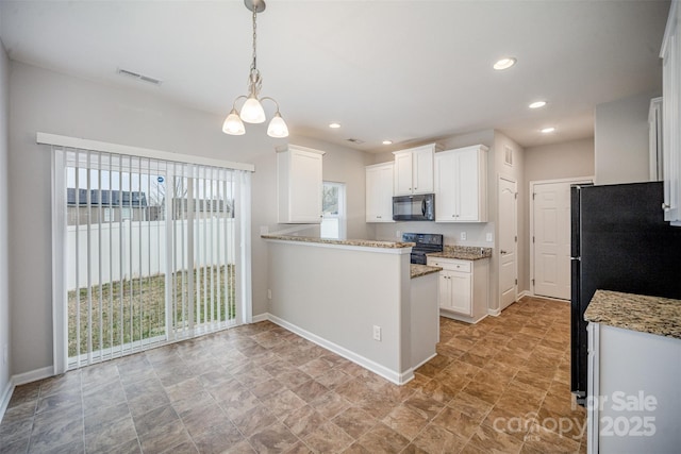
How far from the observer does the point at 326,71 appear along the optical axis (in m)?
2.52

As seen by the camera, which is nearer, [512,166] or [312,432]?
[312,432]

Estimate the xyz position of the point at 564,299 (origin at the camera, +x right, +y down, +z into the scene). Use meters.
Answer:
(3.84, 1.24, 4.82)

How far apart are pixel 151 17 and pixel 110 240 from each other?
6.78 feet

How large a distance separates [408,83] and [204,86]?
2.01 m

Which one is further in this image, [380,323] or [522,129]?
[522,129]

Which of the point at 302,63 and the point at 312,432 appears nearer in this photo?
the point at 312,432

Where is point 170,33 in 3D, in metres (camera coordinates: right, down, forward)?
(-1.21, -1.38, 2.00)

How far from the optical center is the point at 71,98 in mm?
2605

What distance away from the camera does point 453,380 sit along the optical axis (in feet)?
8.07

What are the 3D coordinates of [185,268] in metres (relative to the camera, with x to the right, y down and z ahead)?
(-1.80, 0.48, 3.27)

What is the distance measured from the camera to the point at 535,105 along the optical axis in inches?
128

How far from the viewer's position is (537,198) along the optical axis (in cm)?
507

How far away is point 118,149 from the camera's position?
9.11 ft

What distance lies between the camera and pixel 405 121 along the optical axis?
3.83m

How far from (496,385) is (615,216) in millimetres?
1581

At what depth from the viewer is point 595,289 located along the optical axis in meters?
1.98

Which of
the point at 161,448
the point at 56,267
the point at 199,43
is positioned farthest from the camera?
the point at 56,267

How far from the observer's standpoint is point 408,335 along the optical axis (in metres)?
2.49

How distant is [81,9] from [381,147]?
4211 millimetres

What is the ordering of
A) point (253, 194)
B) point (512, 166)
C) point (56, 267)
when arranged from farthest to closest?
1. point (512, 166)
2. point (253, 194)
3. point (56, 267)

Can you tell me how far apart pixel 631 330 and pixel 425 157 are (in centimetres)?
360

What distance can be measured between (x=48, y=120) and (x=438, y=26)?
3.35 meters
